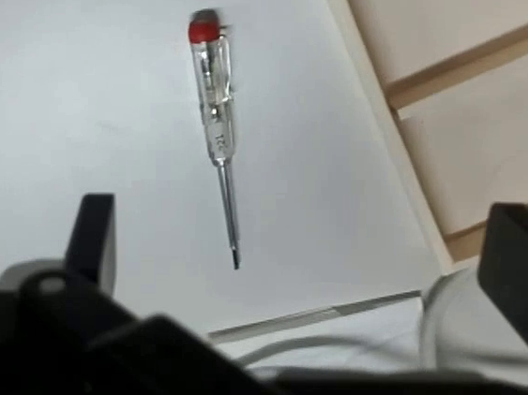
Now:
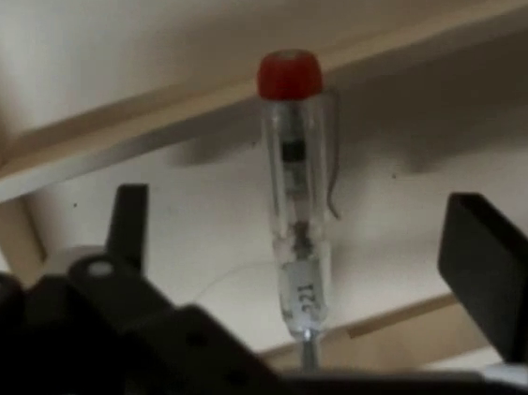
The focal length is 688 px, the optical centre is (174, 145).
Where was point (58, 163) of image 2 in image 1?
[431, 93]
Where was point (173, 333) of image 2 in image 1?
on the gripper
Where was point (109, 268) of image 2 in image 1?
on the gripper
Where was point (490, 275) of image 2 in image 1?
on the gripper
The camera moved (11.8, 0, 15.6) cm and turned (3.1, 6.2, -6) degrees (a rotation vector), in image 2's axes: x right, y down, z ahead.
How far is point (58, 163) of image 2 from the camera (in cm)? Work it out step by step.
Same point in image 1: (431, 93)
Lens distortion: small
Corrected for the turn = (431, 93) rotated by (-3.1, -6.2, 6) degrees = (351, 154)
Shift in x = 351 - 58 = 293 px
Pixels from centre = 351 - 174 = 177 px
Depth = (focal length × move right - pixels from centre × move ahead) / shift = (688 × 11.8 - 177 × 15.6) / 293 = (8118.4 - 2761.2) / 293 = 5357.2 / 293 = 18.3 cm
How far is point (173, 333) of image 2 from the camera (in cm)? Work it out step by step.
Same point in image 1: it moves with the camera, so can't triangulate
Depth ≈ 9.5 cm
